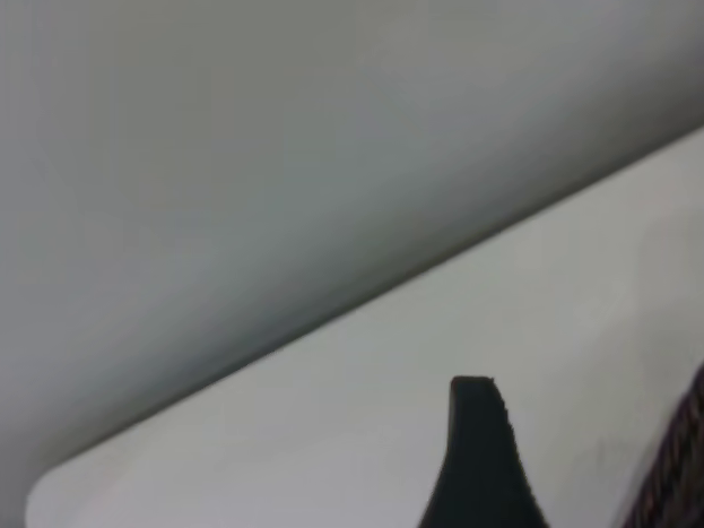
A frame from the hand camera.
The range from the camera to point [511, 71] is 47.6 centimetres.
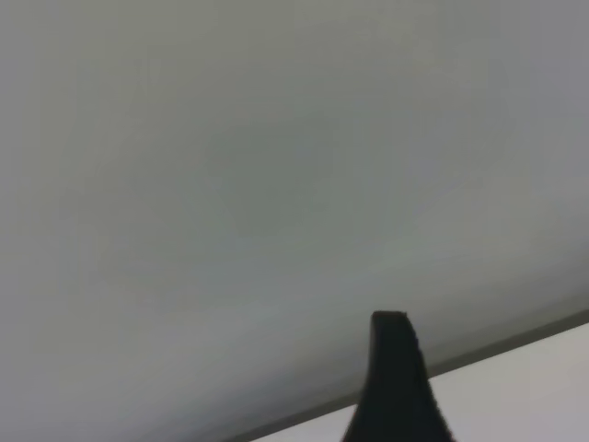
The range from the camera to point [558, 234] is 52.1 centimetres.
